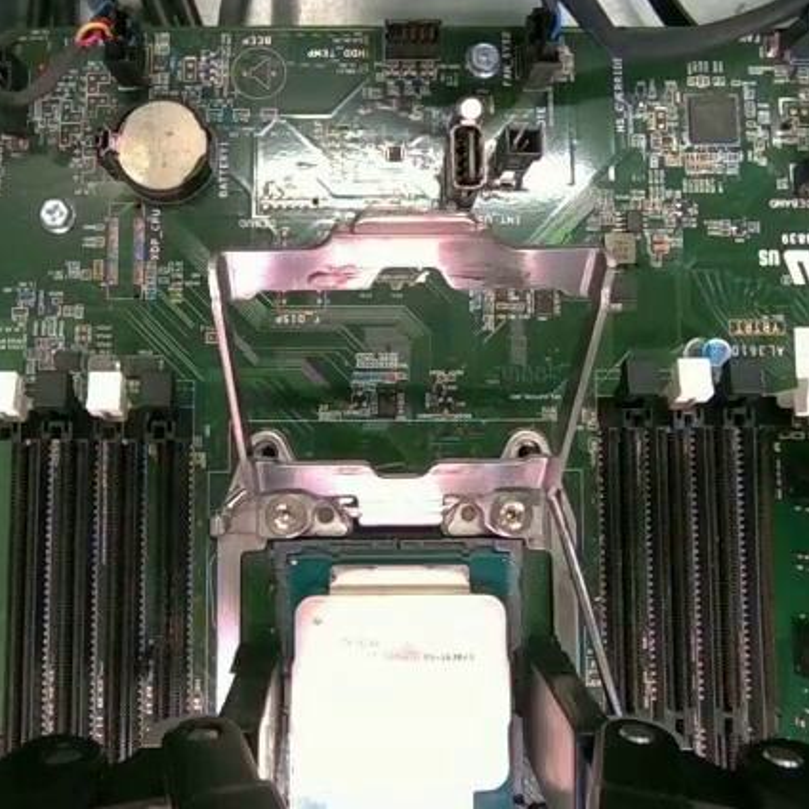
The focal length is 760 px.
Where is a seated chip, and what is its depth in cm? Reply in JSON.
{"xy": [712, 113], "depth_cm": 16.9}
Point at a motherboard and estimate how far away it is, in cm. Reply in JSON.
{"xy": [775, 199], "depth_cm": 16.8}
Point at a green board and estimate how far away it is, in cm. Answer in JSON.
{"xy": [670, 159], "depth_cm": 16.9}
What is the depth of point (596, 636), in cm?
15.7
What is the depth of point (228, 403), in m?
0.16
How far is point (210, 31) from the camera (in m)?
0.17
